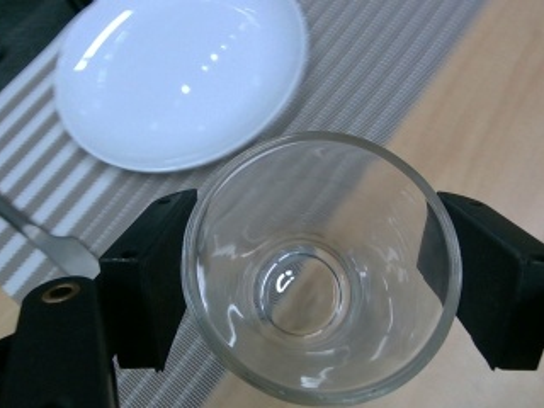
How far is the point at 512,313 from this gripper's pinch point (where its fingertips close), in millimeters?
56

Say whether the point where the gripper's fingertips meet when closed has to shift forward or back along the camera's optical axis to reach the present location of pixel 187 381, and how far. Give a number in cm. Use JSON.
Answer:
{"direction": "forward", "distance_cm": 11.0}

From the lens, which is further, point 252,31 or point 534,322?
point 252,31

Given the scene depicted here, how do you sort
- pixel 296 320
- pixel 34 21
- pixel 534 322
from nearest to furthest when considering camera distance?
pixel 534 322
pixel 296 320
pixel 34 21

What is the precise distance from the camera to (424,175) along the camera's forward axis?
0.799 ft

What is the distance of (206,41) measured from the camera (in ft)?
0.988

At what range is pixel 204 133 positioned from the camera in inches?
10.59

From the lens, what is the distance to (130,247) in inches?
2.99

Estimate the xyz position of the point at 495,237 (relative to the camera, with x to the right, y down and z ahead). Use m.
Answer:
(0.047, 0.007, 0.077)

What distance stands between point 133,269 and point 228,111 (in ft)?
0.717

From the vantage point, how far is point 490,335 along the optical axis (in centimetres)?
7.7

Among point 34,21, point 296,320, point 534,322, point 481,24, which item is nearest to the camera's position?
point 534,322

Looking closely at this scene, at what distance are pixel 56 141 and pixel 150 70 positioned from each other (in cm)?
9.4

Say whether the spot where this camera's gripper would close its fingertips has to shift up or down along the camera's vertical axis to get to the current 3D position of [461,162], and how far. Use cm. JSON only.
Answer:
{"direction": "up", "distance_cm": 3.4}

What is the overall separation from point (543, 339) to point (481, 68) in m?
0.249

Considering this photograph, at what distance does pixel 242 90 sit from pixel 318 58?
0.066m

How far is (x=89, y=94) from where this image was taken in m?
0.294

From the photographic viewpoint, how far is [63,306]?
0.214ft

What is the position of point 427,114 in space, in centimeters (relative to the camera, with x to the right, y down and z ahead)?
(11.0, -6.3, 25.8)

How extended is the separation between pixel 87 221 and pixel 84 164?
0.049 meters

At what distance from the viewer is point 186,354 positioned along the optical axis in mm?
228

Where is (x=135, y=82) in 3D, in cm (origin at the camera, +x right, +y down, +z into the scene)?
(-11.0, -9.8, 29.7)

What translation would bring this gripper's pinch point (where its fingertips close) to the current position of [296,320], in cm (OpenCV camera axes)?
(0.0, 5.2, 7.1)

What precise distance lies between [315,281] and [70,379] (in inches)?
5.71

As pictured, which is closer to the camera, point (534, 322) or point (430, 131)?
point (534, 322)

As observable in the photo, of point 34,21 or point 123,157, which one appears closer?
point 123,157

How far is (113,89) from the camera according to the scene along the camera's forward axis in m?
0.297
